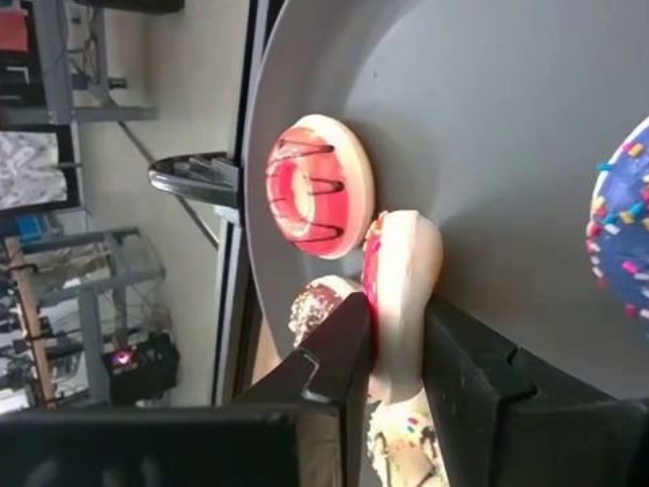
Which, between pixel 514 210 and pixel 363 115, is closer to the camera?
pixel 514 210

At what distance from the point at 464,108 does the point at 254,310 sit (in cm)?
16.4

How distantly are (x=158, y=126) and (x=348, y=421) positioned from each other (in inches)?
120.79

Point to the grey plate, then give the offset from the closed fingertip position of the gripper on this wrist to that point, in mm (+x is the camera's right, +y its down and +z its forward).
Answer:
[511,161], offset (26, -38, -4)

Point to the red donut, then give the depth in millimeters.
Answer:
(395, 292), 93 millimeters

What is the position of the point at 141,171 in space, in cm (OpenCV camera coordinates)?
(-135.1, -53.9, 337.2)

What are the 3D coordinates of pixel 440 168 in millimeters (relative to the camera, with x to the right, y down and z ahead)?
(33, -21, 122)

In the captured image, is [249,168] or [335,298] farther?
[249,168]

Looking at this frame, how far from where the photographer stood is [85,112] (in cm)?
269.3

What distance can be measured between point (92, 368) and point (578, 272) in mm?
3844

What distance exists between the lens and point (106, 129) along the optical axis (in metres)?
3.916

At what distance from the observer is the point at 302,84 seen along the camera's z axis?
5.98 inches

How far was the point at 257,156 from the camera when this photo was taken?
0.172 meters

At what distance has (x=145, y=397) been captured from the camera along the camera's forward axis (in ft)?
11.502

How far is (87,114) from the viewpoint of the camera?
8.854 feet

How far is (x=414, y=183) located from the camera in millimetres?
131

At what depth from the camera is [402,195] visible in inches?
5.33

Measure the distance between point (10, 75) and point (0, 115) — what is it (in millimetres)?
229

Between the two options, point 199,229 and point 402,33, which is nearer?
point 402,33
